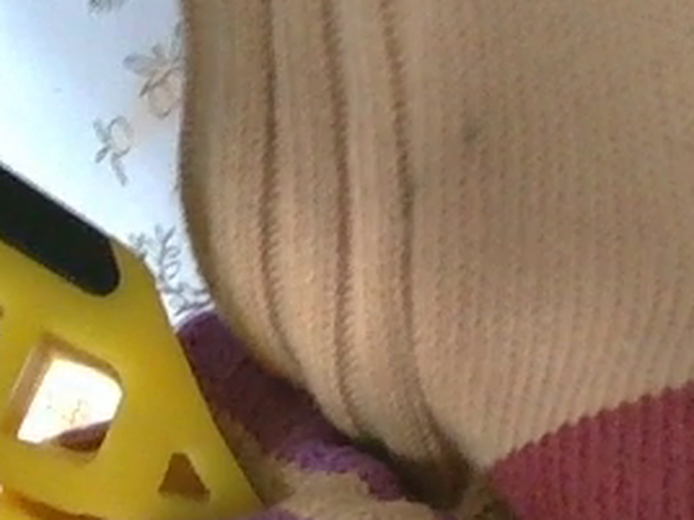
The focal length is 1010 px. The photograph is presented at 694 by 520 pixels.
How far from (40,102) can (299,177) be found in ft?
0.27

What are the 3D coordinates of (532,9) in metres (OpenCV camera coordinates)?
(0.017, -0.023, 0.095)

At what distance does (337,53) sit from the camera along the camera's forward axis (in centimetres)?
10.9

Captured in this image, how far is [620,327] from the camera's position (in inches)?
3.35

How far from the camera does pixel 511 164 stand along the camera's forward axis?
9.4 centimetres

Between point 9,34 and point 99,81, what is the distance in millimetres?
28

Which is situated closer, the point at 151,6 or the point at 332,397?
the point at 332,397

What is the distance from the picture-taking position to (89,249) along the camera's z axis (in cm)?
9.9

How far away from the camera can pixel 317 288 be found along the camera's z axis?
0.11m

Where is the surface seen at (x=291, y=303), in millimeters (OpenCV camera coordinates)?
(-6, 5, 109)

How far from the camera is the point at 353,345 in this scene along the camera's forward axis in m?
0.10

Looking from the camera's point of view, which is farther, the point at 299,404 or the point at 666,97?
the point at 299,404

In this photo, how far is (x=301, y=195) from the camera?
0.358 feet

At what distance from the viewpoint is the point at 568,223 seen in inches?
3.56

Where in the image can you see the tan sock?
[550, 73]

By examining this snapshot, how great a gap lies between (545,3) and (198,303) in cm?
7.6

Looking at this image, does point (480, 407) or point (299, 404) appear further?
point (299, 404)
